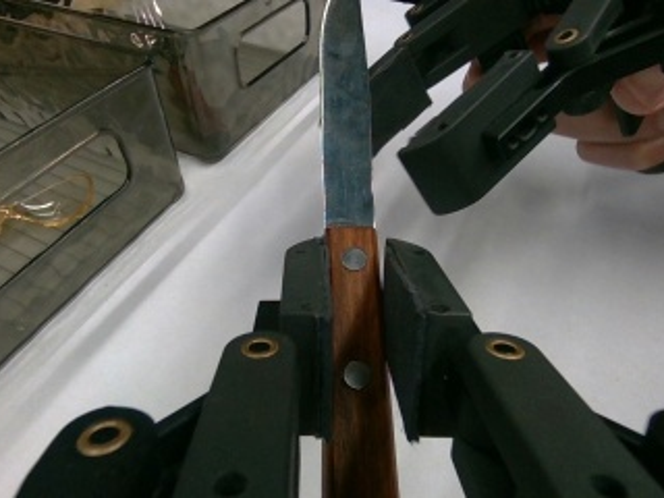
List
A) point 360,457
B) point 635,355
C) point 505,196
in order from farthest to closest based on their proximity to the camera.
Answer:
point 505,196 > point 635,355 > point 360,457

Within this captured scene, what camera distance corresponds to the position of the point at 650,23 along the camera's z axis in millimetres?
107

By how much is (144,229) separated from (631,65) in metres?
0.209

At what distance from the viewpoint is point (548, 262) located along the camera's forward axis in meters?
0.225

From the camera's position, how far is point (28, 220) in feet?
0.750

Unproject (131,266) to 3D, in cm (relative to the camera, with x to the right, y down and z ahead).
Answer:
(-9.7, 0.9, 21.4)

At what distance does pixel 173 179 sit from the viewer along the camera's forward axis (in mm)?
237

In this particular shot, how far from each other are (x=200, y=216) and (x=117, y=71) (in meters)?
0.081

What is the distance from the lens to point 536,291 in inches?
8.36

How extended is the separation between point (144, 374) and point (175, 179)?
0.108 metres

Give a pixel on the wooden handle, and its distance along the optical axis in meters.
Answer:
(355,351), 0.088 meters

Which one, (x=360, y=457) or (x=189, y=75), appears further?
(x=189, y=75)

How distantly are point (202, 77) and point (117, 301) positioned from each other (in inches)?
4.73

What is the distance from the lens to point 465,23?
6.29 inches

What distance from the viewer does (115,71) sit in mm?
215

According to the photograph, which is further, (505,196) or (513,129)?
(505,196)

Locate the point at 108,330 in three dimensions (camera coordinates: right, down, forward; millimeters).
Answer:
(-96, 35, 190)

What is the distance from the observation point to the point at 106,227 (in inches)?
8.03
